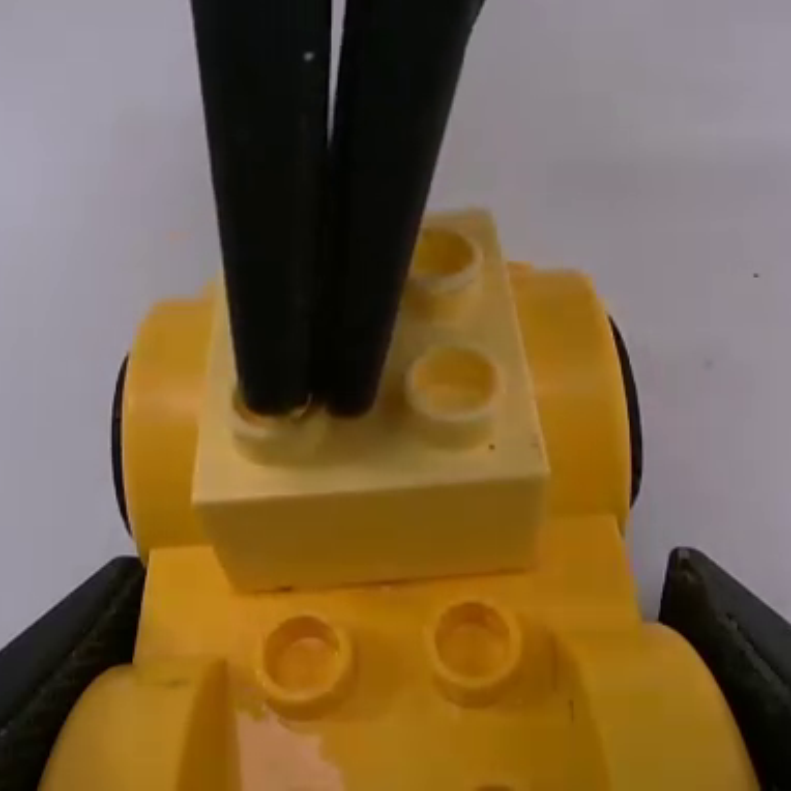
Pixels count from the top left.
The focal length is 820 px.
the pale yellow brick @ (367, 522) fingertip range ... 2.6 cm
